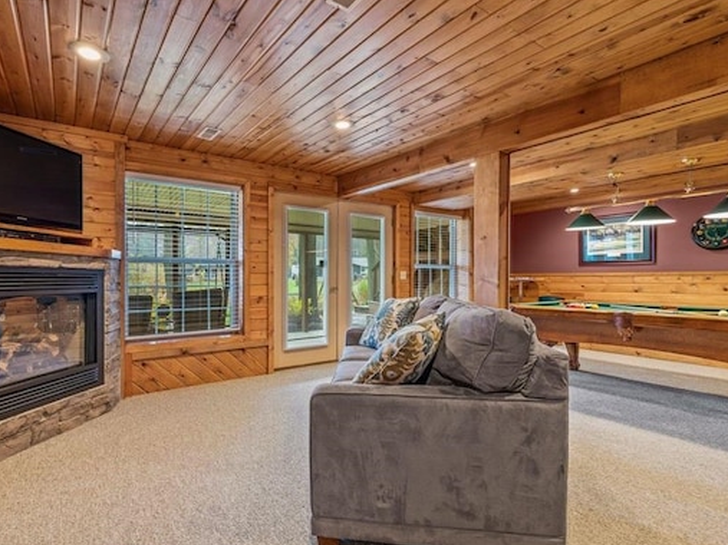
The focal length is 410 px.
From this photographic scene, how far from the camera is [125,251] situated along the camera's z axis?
3.65m

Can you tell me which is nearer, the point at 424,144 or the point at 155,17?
the point at 155,17

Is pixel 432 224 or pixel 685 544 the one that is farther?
pixel 432 224

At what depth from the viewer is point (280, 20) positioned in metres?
2.00

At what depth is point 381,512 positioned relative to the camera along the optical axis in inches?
63.3

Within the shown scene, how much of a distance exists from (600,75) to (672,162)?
9.51 feet

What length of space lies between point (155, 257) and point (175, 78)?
1.91 meters

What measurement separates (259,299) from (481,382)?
327 cm

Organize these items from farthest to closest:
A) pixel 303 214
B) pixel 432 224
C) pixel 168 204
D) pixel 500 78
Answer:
pixel 432 224 > pixel 303 214 > pixel 168 204 > pixel 500 78

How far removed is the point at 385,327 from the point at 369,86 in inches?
67.5

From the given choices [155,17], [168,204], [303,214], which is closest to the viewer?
[155,17]

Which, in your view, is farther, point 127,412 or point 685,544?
point 127,412

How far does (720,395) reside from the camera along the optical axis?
4.07 meters

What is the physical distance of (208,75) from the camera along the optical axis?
8.28ft

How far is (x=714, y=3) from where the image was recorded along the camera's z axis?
2024 mm

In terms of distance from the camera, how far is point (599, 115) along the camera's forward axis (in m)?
2.80

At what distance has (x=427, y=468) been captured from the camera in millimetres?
1596

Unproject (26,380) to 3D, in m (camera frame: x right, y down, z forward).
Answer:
(-2.24, 0.72, 2.50)

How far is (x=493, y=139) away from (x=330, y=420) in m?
2.69

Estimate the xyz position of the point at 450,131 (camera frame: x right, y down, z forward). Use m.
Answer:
(0.72, -1.22, 3.64)

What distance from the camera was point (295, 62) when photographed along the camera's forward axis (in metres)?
2.38

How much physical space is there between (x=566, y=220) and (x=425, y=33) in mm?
5447

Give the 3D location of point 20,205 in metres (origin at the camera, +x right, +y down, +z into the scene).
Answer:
(-2.37, -0.46, 2.62)
